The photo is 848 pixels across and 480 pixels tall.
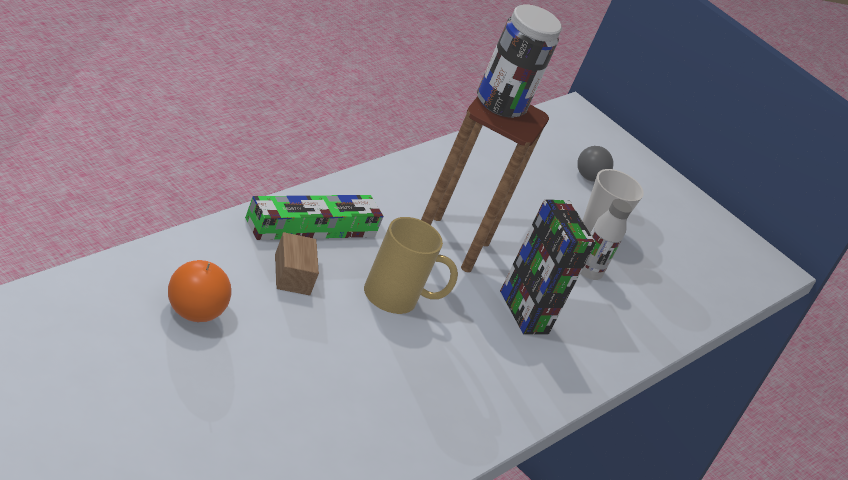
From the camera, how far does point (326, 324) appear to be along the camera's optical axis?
6.956 ft

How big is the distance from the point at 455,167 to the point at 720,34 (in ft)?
1.986

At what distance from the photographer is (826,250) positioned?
8.485 ft

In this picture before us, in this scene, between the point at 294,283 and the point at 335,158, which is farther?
the point at 335,158

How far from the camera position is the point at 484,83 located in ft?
7.220

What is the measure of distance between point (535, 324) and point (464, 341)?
0.111m

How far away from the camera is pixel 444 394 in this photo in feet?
6.864

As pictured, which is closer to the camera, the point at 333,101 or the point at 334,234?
the point at 334,234

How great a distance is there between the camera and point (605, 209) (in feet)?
8.055

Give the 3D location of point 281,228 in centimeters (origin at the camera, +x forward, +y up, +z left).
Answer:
(221.1, 1.5, 19.1)

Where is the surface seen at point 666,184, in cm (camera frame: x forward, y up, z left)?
(268.4, 9.0, -39.4)

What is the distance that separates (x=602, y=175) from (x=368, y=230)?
40.7cm

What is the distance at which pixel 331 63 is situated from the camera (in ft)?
13.316

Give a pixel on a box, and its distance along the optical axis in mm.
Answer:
(314, 216), 2223 mm

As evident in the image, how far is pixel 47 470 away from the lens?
1774 millimetres

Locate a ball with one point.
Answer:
(594, 162)

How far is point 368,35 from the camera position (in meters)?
4.227

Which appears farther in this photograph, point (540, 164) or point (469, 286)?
point (540, 164)

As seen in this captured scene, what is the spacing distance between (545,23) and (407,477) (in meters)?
0.622
